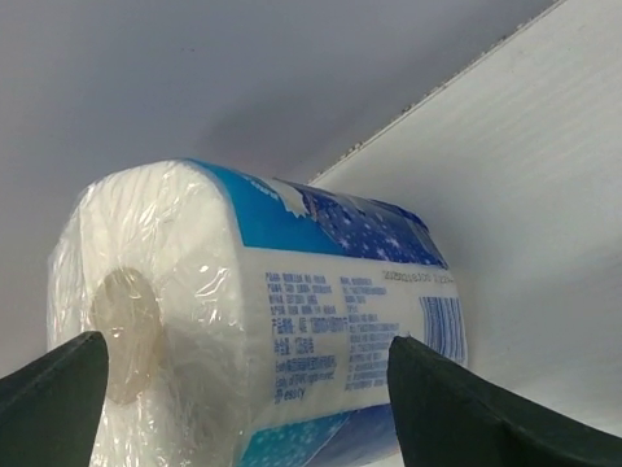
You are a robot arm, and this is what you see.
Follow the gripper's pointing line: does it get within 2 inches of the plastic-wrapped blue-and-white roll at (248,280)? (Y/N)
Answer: Y
